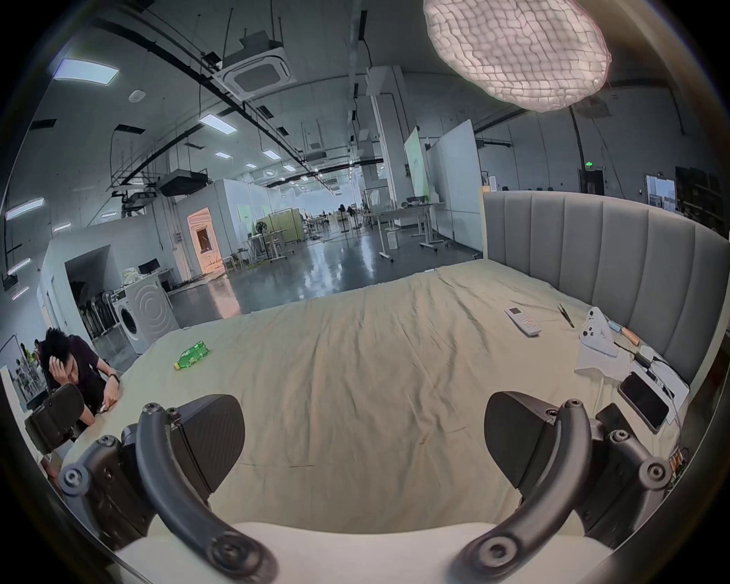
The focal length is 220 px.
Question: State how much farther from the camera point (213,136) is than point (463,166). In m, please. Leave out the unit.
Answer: 1.94

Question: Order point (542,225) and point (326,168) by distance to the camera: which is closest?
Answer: point (542,225)

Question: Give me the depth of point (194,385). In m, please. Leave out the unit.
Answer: 0.50

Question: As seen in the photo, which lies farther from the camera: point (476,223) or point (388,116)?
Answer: point (388,116)

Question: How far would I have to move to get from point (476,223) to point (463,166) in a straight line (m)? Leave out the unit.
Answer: 0.80

